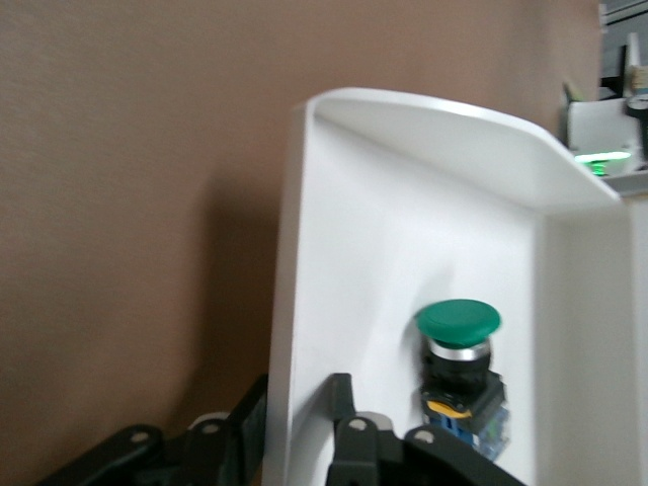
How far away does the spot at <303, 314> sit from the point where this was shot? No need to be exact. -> 15 cm
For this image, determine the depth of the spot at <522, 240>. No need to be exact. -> 28 cm
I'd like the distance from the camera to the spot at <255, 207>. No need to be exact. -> 22 cm
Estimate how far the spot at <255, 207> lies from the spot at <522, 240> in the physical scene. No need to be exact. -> 19 cm
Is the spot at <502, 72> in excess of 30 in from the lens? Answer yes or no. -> No
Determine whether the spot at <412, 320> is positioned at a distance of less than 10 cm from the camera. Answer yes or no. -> No
